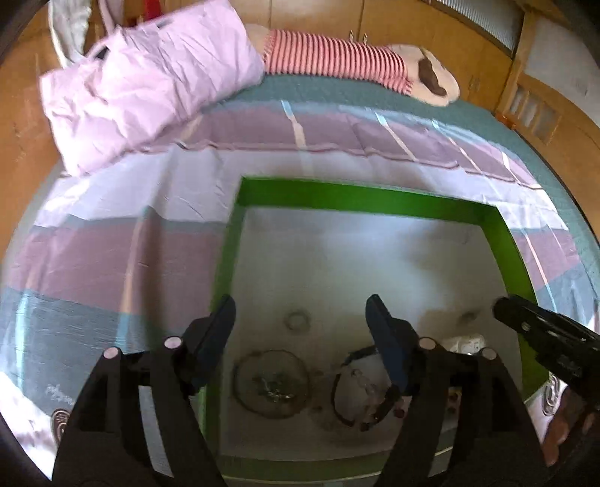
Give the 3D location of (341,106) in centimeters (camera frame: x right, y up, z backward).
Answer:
(9.4, 30.2, -46.1)

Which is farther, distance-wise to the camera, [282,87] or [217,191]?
[282,87]

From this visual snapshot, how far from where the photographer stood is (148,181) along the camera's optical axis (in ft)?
0.888

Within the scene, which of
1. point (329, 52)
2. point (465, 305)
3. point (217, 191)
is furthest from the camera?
point (329, 52)

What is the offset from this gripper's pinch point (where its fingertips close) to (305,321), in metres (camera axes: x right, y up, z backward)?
(0.005, -0.034, -0.052)

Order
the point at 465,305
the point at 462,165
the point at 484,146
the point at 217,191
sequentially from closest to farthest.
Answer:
the point at 465,305
the point at 217,191
the point at 462,165
the point at 484,146

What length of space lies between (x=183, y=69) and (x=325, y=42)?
0.533 m

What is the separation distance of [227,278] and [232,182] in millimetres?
166

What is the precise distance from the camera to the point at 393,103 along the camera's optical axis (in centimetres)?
53.7

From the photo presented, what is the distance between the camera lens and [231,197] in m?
0.261

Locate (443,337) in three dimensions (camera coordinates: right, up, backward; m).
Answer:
(0.139, -0.096, -0.177)

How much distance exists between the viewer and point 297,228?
0.221 m

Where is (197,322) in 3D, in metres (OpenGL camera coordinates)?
(-0.043, -0.035, -0.085)

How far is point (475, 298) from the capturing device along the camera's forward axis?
201 mm

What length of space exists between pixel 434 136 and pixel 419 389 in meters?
0.544

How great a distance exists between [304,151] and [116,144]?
32.8 cm

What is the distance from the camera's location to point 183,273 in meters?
0.198

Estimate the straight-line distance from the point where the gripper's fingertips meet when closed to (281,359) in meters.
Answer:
0.068

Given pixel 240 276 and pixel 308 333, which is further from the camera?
pixel 240 276

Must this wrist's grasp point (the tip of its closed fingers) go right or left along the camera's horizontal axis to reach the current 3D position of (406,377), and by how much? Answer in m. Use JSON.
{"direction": "right", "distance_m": 0.038}

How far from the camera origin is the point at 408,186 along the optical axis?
0.306m

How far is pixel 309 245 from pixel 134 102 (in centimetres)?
39.5

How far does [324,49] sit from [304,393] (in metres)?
0.872

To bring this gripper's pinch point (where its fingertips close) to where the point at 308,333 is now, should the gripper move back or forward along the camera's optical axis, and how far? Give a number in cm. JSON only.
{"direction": "forward", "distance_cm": 4.6}

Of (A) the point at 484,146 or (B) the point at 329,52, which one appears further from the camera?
(B) the point at 329,52

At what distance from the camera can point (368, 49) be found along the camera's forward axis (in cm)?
59.6

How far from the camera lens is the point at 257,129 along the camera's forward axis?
1.197ft
